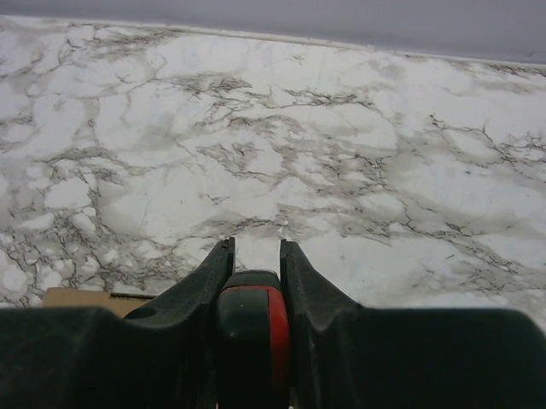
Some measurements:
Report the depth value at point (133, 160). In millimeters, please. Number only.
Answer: 384
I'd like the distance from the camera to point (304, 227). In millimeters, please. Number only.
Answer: 332
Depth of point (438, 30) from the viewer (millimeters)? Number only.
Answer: 366
